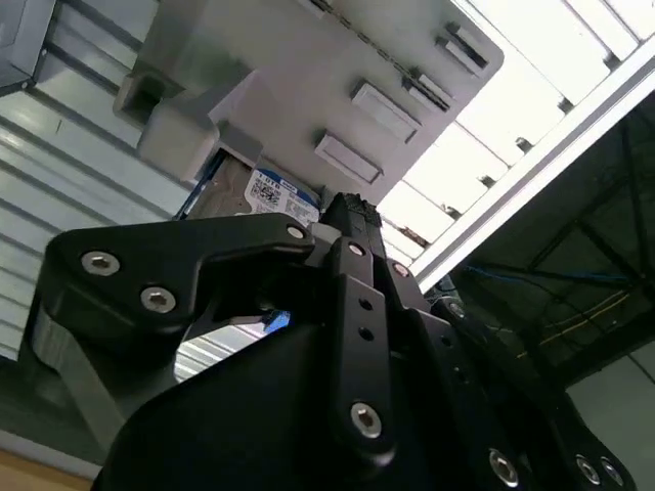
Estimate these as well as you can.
**Question:** distance from camera to the surface at <431, 476>? [mm]
**Answer:** 67

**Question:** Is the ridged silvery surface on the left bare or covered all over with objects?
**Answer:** Mostly bare

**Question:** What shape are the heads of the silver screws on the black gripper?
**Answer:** The silver screw heads are round.

**Question:** Estimate the extra distance from the camera to the surface at <652, 75> compared with the surface at <265, 278>. [mm]
**Answer:** 191

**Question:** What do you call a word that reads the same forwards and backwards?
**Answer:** A palindrome

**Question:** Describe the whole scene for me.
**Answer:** A black mechanical gripper with silver screws fills much of the foreground, close to a metallic item with a blue and white label. Behind it are a light grey panel with raised and slotted parts and a ridged silvery surface. Bright light comes through at the upper right, next to a dark area with thin cables.

**Question:** What depth does the camera see the spot at <307, 82> at? [mm]
**Answer:** 298

